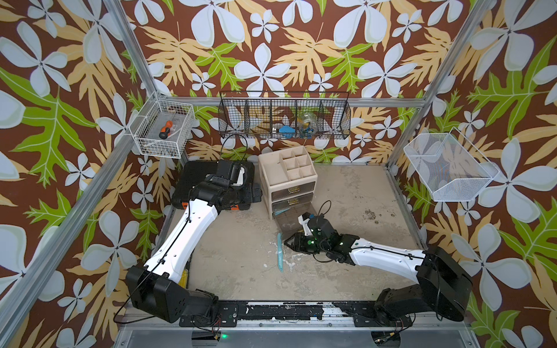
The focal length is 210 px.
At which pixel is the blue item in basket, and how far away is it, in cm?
(287, 130), 96.9 cm
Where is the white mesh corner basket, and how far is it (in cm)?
(452, 168), 82.4 cm
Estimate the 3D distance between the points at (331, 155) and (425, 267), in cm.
86.1
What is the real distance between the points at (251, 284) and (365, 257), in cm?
47.1
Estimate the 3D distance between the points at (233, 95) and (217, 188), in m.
0.58
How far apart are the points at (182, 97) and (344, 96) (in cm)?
71.7
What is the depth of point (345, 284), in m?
0.83
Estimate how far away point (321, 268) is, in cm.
86.8
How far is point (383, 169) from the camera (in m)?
1.22
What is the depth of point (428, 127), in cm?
96.1
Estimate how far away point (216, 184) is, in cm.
58.5
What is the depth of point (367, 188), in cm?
113.4
